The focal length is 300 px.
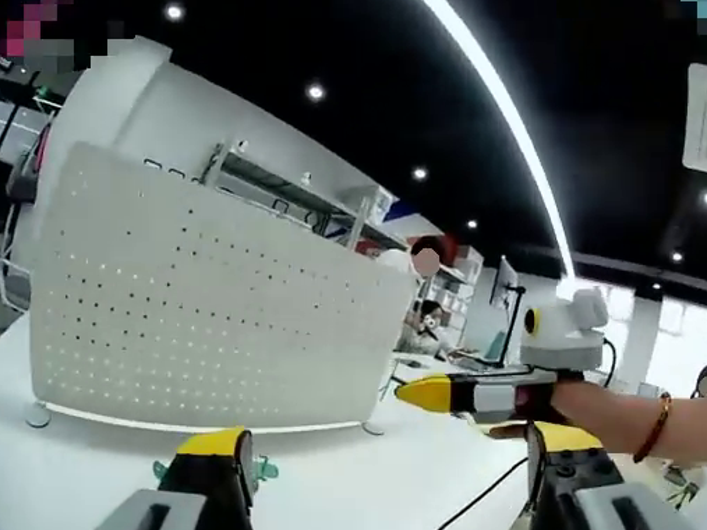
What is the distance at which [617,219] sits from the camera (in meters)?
2.719

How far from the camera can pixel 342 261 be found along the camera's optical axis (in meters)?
0.541

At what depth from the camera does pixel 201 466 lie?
6.9cm

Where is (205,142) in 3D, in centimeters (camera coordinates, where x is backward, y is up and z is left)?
(-238.9, 117.5, 142.1)

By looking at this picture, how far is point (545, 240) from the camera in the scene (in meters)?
4.315

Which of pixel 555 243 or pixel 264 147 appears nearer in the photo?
pixel 264 147

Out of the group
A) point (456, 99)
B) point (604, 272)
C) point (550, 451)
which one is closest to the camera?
point (550, 451)

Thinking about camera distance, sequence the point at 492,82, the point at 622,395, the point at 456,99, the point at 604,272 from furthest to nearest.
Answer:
the point at 604,272 > the point at 456,99 > the point at 492,82 > the point at 622,395

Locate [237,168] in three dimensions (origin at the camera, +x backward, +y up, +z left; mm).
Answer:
(-2360, 858, 1024)

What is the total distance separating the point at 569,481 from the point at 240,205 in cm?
44.8

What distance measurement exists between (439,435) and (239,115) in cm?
308.0

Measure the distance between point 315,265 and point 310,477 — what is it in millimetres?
351

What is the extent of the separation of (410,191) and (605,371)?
4.886 metres

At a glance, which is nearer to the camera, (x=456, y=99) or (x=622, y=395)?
(x=622, y=395)

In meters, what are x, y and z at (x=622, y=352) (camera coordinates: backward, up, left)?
(-3.518, -1.477, -4.878)

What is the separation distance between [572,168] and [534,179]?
0.681m

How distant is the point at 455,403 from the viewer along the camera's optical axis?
20.2 cm

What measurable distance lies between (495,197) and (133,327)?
4279 mm

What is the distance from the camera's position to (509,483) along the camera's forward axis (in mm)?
428

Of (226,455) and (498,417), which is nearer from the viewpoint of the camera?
(226,455)

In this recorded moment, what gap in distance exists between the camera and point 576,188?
269.2 cm

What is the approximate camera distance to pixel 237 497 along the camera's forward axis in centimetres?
6.2

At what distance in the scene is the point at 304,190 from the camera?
2593mm
